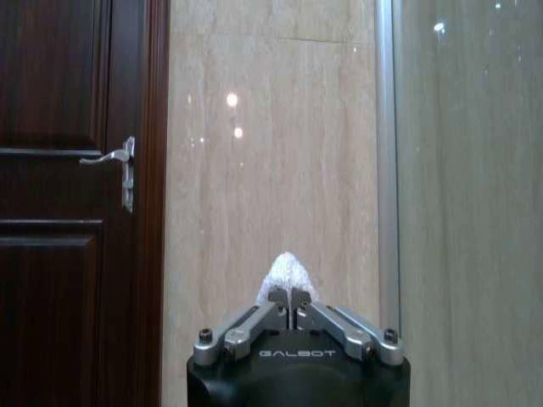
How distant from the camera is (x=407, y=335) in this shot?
638mm

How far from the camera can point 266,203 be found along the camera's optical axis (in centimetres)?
66.3

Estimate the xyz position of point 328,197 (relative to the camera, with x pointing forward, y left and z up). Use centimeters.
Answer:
(67.9, -13.4, 1.9)

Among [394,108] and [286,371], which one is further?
[394,108]

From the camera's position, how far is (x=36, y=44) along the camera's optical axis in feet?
2.402

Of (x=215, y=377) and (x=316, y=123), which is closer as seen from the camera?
(x=215, y=377)

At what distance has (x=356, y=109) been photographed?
2.300 ft

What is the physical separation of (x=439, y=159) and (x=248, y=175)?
46.2cm

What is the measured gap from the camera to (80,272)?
70.5 cm

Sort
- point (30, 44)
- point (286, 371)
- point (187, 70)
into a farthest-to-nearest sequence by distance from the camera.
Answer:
point (30, 44) → point (187, 70) → point (286, 371)

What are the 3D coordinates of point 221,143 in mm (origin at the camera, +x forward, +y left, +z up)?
(661, 131, 115)

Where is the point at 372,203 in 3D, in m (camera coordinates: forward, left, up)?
(0.690, -0.248, 0.006)

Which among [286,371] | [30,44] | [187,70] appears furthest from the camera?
[30,44]

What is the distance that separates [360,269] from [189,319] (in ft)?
1.373

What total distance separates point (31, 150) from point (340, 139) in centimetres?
81.0

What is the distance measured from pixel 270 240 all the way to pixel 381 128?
35.2 cm

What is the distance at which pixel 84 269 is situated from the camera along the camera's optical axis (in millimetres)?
707

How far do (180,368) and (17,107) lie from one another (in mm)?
673

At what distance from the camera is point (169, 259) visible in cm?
63.1

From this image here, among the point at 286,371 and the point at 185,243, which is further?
the point at 185,243

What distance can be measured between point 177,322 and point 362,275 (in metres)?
0.450

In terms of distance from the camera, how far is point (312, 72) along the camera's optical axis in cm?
69.5

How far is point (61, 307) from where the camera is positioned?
697mm
